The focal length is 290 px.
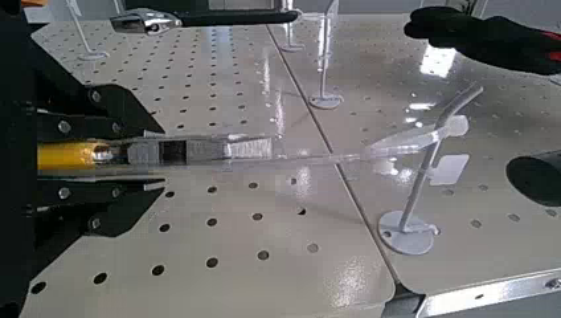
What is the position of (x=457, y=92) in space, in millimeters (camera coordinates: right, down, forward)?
(205, -81, 333)

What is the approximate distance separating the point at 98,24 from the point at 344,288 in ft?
2.009

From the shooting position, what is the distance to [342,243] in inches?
6.77

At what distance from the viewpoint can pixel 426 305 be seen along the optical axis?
15.4cm

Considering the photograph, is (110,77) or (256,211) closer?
(256,211)

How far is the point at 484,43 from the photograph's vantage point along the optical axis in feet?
0.840

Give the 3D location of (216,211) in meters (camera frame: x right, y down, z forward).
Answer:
(-0.043, 0.033, 0.188)

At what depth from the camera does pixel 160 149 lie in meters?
0.102

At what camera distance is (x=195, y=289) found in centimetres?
14.7

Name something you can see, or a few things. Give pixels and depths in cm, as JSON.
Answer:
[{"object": "white hook", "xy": [417, 187], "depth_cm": 14.7}]

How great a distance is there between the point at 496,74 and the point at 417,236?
1.070 feet

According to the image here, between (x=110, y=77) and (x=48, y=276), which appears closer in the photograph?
(x=48, y=276)

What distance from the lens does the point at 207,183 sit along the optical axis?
0.679 feet

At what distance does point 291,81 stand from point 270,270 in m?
0.246

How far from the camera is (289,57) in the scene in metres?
0.408

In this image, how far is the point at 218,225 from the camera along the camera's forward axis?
17.9 cm

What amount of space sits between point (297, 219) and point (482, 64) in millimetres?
391

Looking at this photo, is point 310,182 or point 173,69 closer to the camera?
point 310,182
